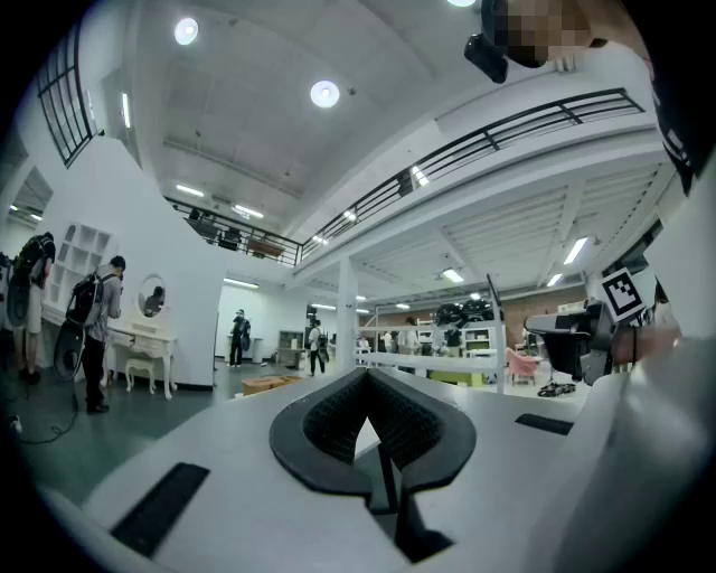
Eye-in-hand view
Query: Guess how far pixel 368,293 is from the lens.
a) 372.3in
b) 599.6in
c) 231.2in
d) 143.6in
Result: c
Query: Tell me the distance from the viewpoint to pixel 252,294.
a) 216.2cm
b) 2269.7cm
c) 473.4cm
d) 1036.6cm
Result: c
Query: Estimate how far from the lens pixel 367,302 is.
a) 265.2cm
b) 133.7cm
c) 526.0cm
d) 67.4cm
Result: a
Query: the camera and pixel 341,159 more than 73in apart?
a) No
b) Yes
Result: b
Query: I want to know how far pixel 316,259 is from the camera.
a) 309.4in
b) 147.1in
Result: b
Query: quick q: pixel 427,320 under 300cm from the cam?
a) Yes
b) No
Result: b
